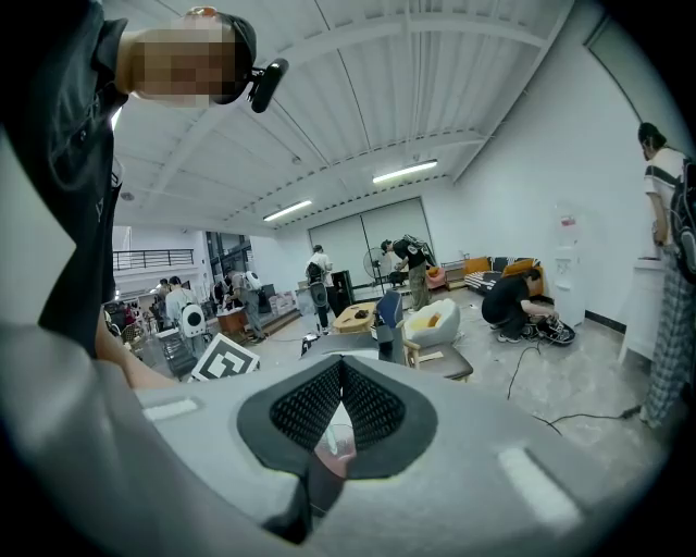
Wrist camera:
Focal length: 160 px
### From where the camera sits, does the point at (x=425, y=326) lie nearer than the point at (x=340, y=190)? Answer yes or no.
yes

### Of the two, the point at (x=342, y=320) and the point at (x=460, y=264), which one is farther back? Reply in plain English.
I'd go with the point at (x=460, y=264).

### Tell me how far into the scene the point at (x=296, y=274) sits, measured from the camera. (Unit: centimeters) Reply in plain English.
Depth: 519 centimeters.

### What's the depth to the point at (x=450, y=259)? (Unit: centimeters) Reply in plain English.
Close to 399 centimeters.

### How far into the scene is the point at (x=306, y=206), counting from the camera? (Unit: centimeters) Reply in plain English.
Around 419 centimeters.

